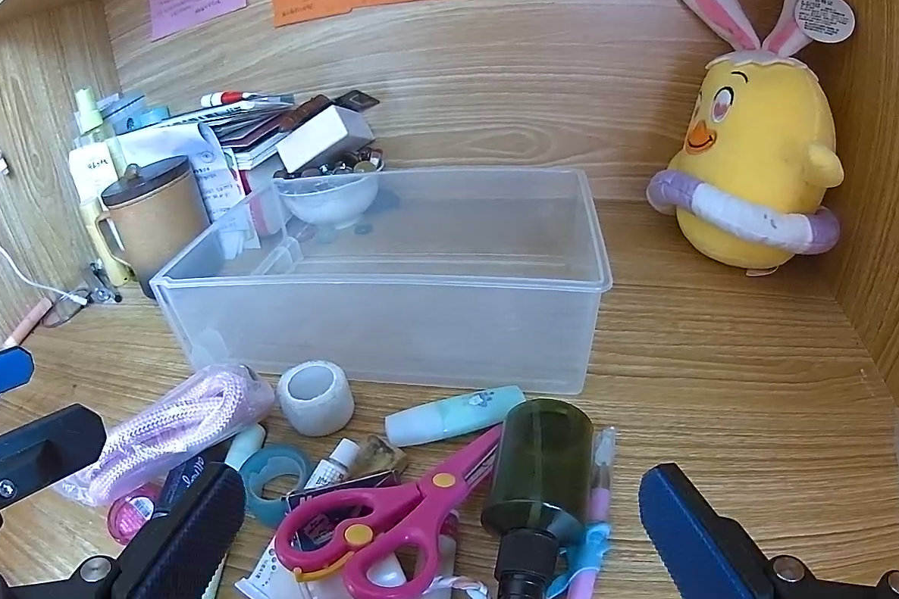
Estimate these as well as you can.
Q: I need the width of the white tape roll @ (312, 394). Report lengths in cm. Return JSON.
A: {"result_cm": 3.8}
